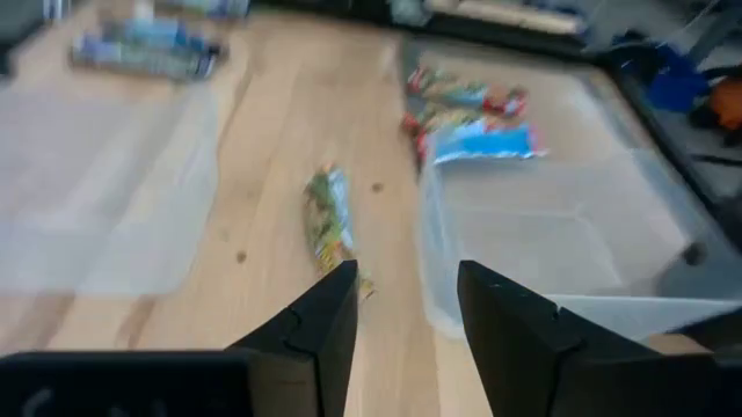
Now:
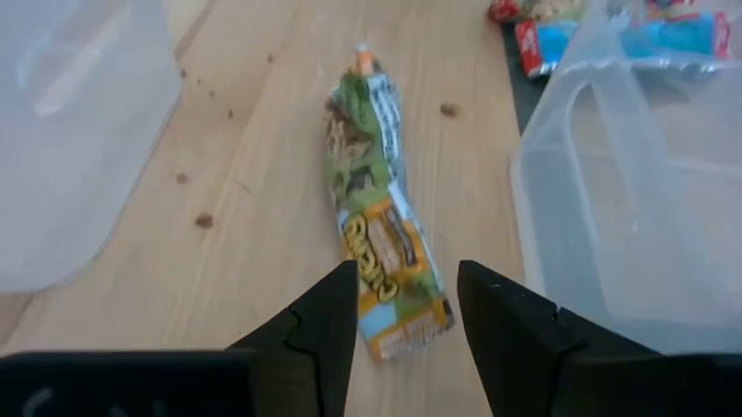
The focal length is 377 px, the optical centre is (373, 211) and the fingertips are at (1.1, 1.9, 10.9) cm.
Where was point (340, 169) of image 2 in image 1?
[316, 224]
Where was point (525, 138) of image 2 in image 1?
[420, 201]
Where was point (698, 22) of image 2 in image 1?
[517, 130]
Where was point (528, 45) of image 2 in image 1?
[423, 146]
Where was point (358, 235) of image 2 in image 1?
[327, 258]
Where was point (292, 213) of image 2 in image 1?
[290, 250]
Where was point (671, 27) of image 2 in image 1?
[503, 133]
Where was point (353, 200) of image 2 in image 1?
[323, 241]
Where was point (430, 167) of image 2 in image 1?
[366, 220]
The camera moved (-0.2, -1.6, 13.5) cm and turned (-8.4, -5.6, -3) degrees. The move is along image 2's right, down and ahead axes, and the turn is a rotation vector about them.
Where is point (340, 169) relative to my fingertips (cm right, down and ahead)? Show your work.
Same point in image 1: (316, 224)
Lens distortion: small, but the shift is too small to rely on once the turn is undone
Estimated depth: about 14.7 cm
Right of the camera = (x - centre x) * depth / focal length = (340 - 373) * 14.7 / 377 = -1.3 cm
Down from the camera = (y - centre y) * depth / focal length = (169 - 211) * 14.7 / 377 = -1.6 cm
Offset = (right, down, depth) - fingertips = (-1.3, -1.6, 14.7) - (1.1, 1.9, 10.9) = (-2.4, -3.5, 3.8) cm
Would closing now pinch that exact spot? no
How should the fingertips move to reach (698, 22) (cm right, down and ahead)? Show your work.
Same point in image 1: (517, 130)
Lens distortion: small
With the camera's turn undone = (517, 130) rotated by (8.4, 5.6, 3) degrees = (575, 74)
Parallax in x = 575 - 698 = -123 px
Pixels from centre = 575 - 373 = 202 px
Depth = (focal length * move right - pixels from centre * move ahead) / parallax = (377 * (-0.2) - 202 * 13.5) / (-123) = (-75.4 - 2727) / (-123) = -2802.4 / (-123) = 22.8 cm
Right of the camera: about 19.9 cm
Down from the camera: about -11.5 cm
Offset = (right, down, depth) - fingertips = (19.9, -11.5, 22.8) - (1.1, 1.9, 10.9) = (18.8, -13.4, 11.9) cm
Would closing now pinch that exact spot? no
